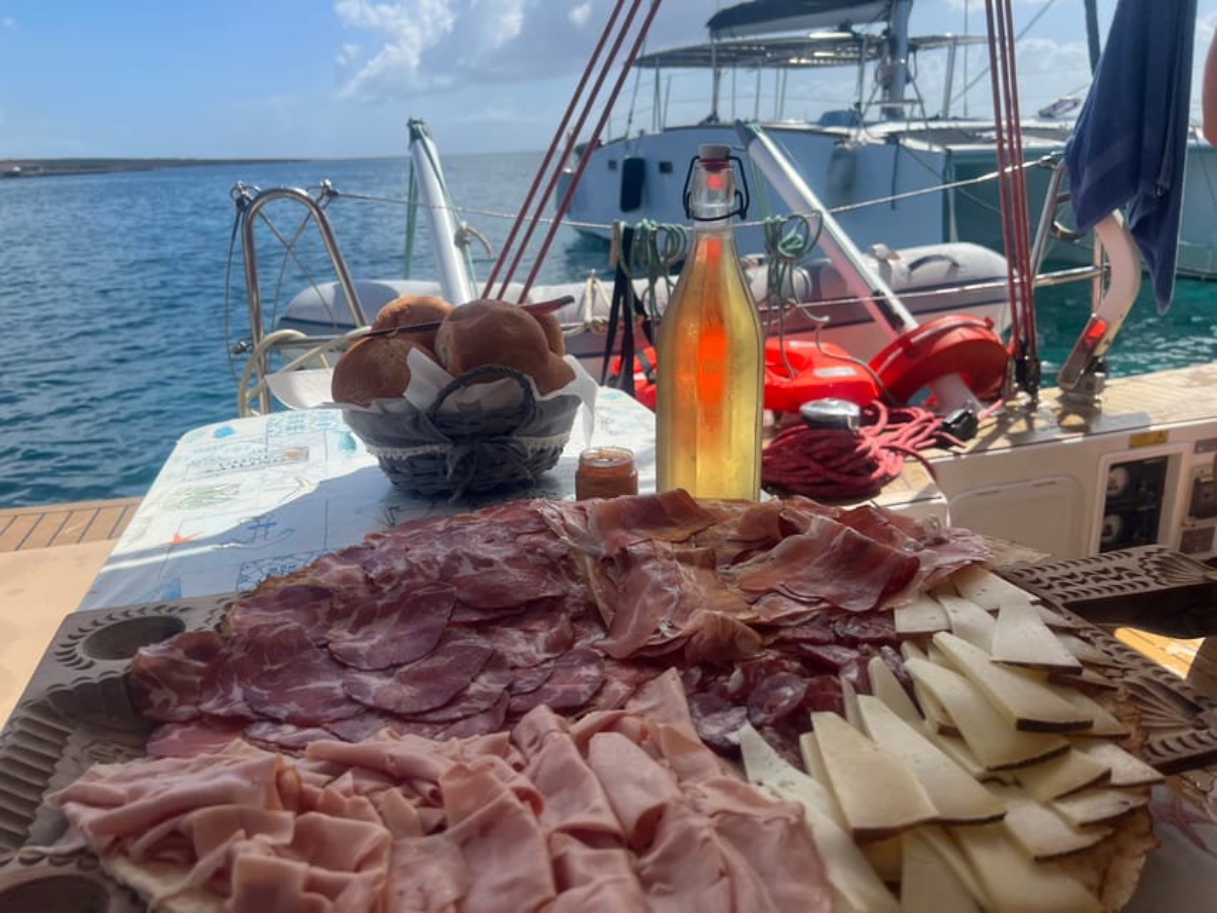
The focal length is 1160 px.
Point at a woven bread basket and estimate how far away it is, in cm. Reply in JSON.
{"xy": [468, 440], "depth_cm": 114.9}
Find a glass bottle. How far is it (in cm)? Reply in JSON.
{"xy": [709, 350], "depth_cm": 107.2}
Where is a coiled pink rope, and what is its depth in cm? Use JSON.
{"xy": [852, 452], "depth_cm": 153.4}
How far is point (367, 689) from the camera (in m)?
0.814
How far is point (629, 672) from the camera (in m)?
0.832
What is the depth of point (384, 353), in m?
1.154
